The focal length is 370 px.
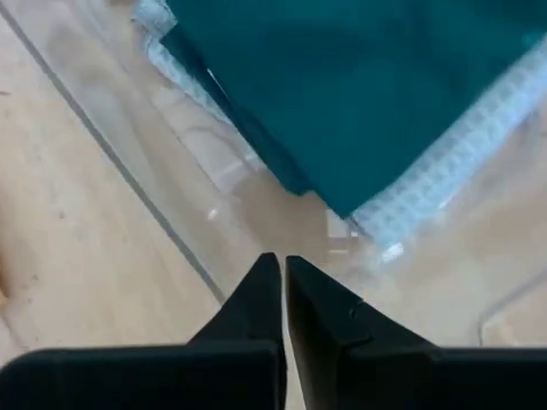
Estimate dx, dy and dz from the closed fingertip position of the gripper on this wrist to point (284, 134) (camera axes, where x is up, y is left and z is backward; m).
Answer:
(0.046, 0.000, -0.033)

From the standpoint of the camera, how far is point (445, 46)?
142mm

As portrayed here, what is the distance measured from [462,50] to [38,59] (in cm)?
20.7

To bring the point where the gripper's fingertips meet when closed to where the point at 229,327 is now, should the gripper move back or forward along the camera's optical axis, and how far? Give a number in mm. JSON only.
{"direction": "back", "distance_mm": 47}

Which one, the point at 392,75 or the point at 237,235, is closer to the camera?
the point at 392,75

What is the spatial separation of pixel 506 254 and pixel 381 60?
125 mm

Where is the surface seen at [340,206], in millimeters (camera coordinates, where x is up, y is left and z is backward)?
(-1, -27, -156)

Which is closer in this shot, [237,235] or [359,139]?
[359,139]

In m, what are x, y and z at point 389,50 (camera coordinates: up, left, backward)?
(0.058, -0.043, -0.141)

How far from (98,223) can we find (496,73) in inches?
7.83

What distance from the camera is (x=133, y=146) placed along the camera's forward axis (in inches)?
7.67

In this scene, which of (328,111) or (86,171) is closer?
(328,111)

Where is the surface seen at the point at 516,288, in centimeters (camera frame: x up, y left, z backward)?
(-4.3, -12.5, -19.7)

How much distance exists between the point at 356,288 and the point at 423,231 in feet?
0.150

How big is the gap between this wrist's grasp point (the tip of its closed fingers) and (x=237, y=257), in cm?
9.1

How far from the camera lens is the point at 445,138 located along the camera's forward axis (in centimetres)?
16.0

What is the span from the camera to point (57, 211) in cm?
19.7

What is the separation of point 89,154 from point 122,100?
34 millimetres

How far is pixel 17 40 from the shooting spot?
0.630ft

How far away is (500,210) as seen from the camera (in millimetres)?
195

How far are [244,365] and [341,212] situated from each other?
0.417ft

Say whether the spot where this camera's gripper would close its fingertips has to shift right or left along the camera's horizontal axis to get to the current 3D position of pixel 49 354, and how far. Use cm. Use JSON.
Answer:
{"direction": "left", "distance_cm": 2.4}

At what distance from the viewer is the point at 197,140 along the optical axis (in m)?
0.195

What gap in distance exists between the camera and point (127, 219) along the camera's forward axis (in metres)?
0.197

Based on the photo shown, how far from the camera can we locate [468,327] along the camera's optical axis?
0.198 m
